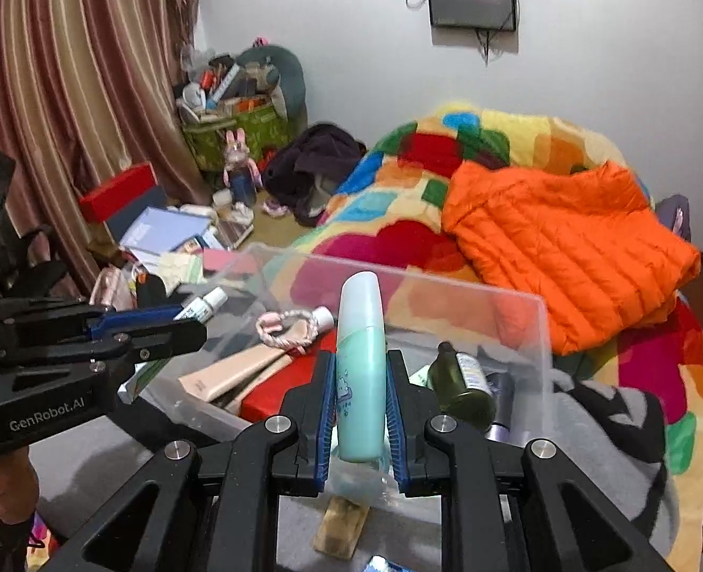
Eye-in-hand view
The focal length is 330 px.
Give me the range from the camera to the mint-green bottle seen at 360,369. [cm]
10.4
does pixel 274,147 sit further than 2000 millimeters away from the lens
no
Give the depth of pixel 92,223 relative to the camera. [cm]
86.1
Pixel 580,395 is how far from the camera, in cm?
20.5
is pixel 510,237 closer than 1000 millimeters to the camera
yes
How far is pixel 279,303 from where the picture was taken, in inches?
12.7
